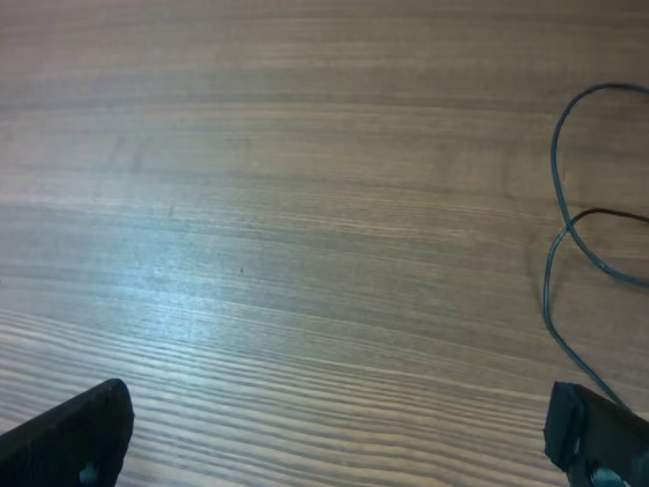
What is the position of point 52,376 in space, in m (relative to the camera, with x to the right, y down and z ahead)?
(-0.254, 0.124, 0.420)

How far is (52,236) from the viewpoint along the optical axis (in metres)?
0.490

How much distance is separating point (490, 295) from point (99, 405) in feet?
1.085

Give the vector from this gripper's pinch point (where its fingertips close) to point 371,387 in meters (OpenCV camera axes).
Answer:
(0.033, 0.081, 0.257)

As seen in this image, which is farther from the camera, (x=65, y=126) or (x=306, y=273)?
(x=65, y=126)

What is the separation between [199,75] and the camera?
54.6cm

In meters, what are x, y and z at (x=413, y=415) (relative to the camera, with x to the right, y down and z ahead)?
(0.069, 0.134, 0.336)

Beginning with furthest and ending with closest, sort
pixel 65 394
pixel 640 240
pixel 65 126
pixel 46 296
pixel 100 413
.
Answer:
pixel 65 126
pixel 46 296
pixel 65 394
pixel 640 240
pixel 100 413

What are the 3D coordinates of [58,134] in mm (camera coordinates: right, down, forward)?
(-329, -135, 556)

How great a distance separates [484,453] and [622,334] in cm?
14.1

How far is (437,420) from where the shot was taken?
33.1cm

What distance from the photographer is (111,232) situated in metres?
0.474

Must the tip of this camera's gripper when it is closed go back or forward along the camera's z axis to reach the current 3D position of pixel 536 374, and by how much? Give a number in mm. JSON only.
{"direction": "forward", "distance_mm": 233}

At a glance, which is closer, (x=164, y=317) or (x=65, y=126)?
(x=164, y=317)

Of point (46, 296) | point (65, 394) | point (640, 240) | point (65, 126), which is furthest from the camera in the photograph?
point (65, 126)

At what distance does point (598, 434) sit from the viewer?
0.076 m

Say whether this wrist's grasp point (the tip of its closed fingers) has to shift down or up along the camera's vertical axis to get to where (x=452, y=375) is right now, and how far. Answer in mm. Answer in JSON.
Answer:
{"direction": "down", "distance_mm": 70}

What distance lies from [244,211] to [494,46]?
0.323 metres

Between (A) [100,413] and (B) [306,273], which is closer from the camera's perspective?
(A) [100,413]

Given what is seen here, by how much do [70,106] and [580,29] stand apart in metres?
0.613

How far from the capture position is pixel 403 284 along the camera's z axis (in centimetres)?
38.1

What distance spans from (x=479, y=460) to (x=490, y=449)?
11mm

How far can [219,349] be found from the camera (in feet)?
1.292

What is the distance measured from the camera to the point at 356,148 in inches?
17.73

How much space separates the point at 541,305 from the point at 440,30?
0.331 m

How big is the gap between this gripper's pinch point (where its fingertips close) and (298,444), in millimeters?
282

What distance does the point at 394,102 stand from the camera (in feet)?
1.525
